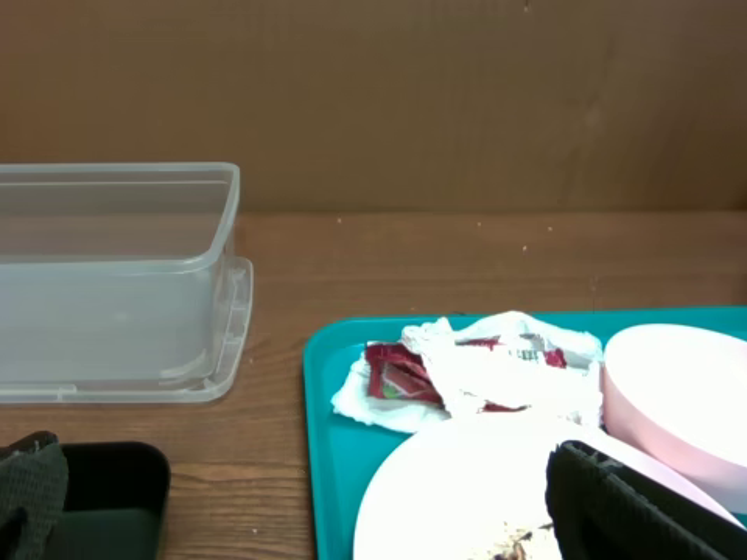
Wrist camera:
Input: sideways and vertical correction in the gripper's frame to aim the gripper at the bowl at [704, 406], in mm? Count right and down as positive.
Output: (252, 139)
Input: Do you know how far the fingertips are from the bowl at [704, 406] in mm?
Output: 340
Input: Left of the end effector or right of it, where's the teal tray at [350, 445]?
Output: right
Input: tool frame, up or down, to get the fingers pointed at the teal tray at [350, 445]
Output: down
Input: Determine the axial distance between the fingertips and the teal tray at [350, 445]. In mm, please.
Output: 158
